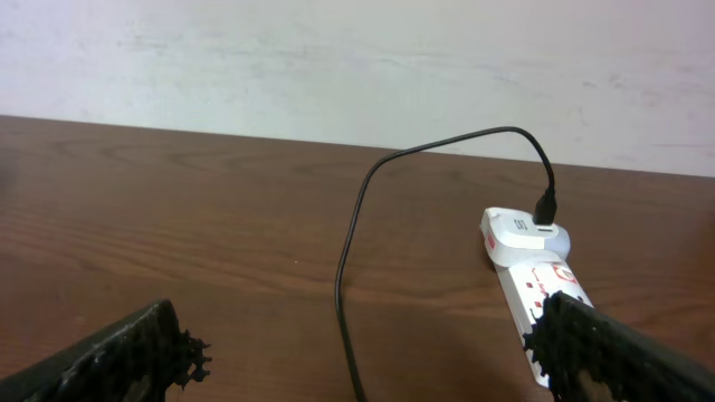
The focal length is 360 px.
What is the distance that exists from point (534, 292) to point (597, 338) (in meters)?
0.262

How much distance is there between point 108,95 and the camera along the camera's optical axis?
2.043ft

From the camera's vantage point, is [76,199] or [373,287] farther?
[76,199]

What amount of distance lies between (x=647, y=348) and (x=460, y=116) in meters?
0.555

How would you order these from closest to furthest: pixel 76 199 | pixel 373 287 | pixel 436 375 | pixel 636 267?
1. pixel 436 375
2. pixel 373 287
3. pixel 636 267
4. pixel 76 199

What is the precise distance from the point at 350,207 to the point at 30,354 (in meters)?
0.315

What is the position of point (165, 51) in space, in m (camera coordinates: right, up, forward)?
(-0.301, 0.236, 0.575)

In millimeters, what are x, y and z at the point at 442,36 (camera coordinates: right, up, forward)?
(129, 236, 524)

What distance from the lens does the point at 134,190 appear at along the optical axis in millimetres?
464

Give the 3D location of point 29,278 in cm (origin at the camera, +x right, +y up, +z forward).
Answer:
(-29.6, -7.2, 32.8)

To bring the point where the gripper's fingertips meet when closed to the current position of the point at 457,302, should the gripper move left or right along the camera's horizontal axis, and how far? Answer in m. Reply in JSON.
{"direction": "right", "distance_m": 0.093}

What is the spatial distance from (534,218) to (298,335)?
0.778ft

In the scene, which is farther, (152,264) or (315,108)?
(315,108)

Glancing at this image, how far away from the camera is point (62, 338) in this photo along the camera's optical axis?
0.901ft

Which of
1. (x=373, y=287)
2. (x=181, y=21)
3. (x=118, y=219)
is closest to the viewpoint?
(x=373, y=287)

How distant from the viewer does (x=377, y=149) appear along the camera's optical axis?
23.90 inches

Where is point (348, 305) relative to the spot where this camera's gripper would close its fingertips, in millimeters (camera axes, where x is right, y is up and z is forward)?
(-5, -58, 222)

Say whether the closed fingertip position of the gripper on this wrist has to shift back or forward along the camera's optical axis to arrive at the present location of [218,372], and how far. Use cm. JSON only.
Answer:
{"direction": "forward", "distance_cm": 16.2}

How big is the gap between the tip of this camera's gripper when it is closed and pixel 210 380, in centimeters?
20.8

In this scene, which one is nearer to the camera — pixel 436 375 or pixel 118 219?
pixel 436 375

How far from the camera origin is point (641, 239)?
1.387ft

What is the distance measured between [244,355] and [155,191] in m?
0.291

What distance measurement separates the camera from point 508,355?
11.03 inches

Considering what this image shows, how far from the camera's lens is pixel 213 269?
13.63 inches

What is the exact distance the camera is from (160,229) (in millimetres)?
396

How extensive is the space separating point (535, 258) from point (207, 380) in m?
0.286

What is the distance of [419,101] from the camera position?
22.63 inches
